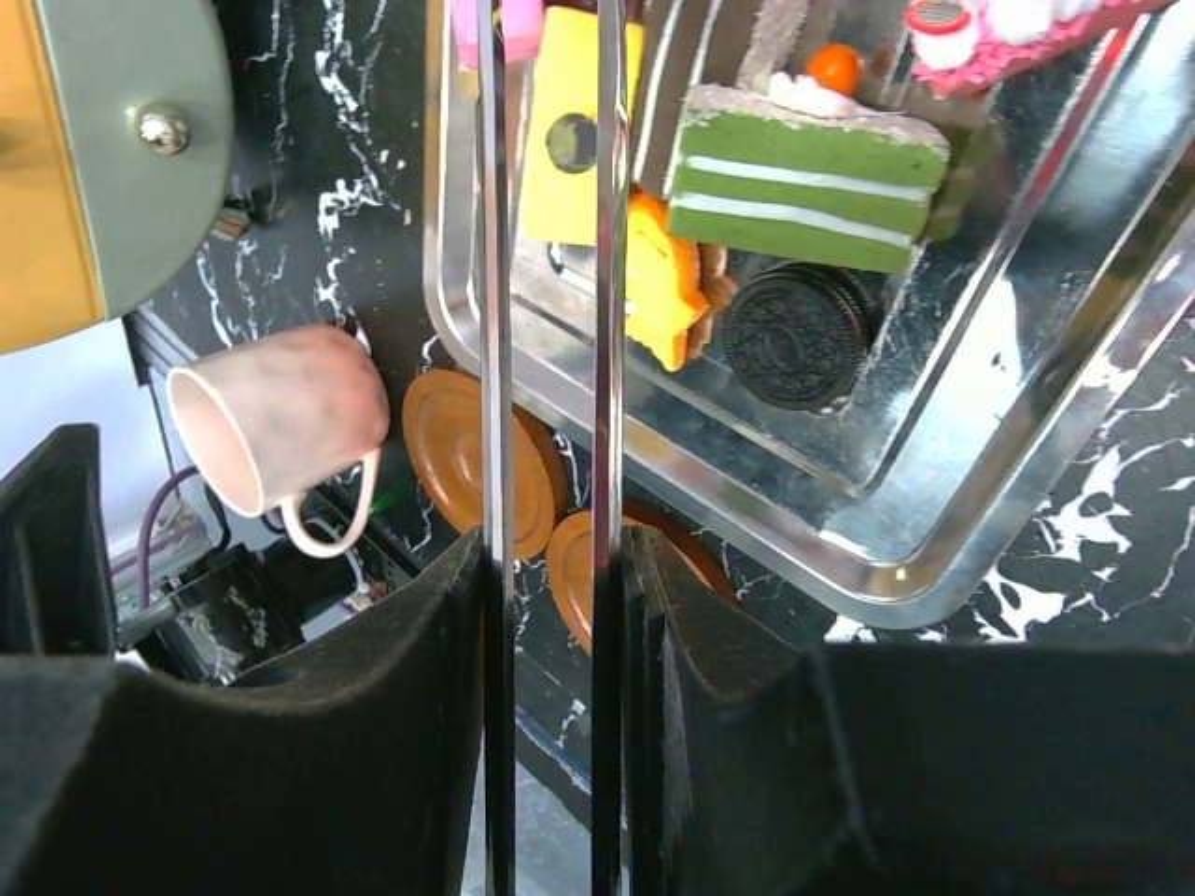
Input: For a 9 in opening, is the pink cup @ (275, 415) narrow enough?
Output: Yes
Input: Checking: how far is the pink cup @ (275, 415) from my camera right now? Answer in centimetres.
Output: Roughly 36.9 cm from the viewpoint.
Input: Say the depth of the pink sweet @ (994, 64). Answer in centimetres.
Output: That's 15.2 cm.
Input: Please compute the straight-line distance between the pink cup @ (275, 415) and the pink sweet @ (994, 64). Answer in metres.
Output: Looks like 0.333 m.
